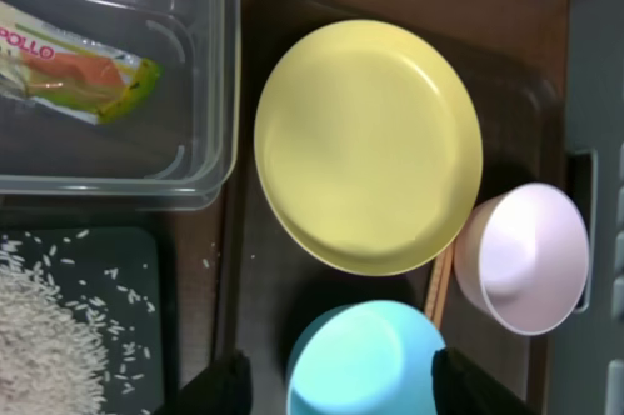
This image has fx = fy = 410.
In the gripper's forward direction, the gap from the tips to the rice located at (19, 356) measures 4 inches.
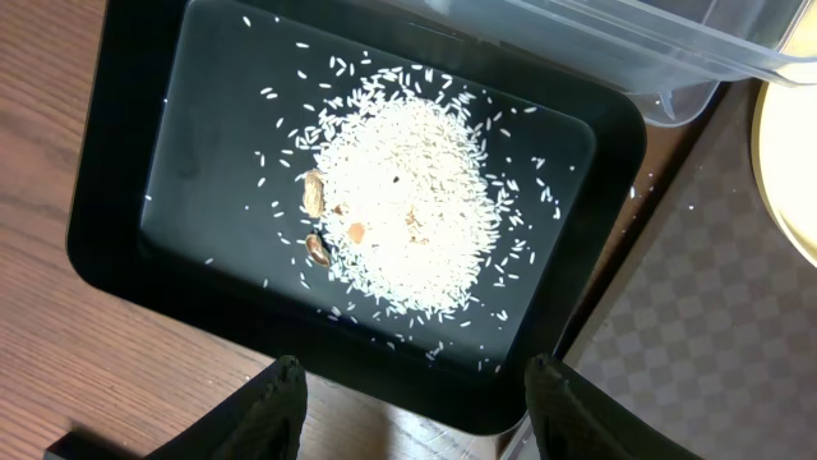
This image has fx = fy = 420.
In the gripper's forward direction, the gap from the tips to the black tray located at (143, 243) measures 7 inches.
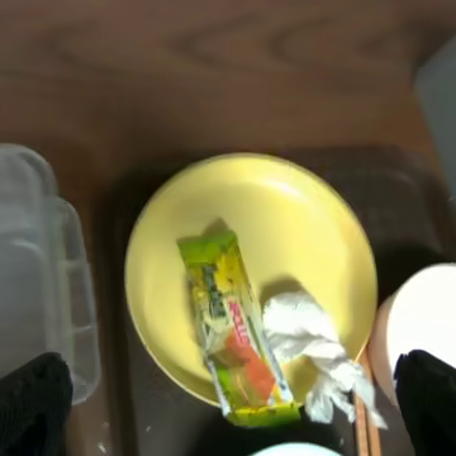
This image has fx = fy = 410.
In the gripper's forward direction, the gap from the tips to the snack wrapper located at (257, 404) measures 4 inches.
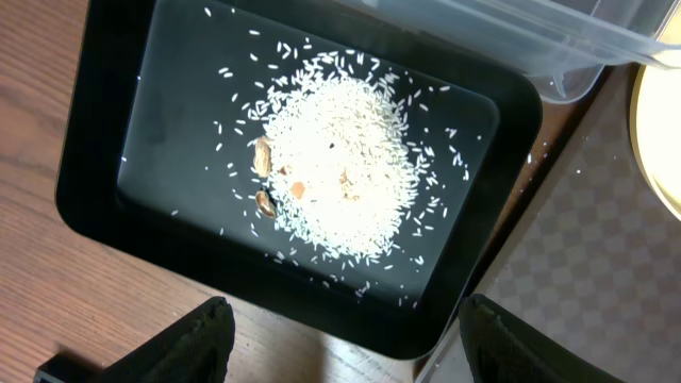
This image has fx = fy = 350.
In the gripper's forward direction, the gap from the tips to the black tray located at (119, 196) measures 7 inches.
